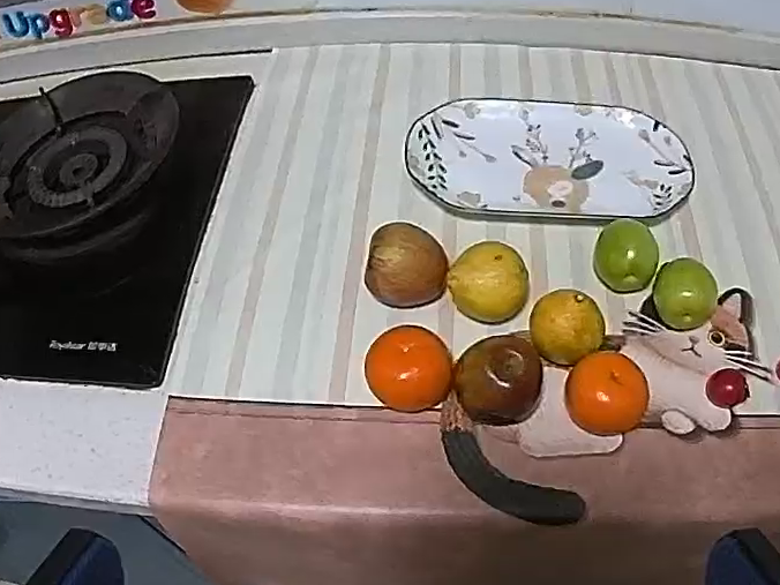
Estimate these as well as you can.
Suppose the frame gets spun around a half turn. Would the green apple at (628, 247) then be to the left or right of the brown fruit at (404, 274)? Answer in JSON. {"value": "left"}
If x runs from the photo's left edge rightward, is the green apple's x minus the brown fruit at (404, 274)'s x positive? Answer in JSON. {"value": "yes"}
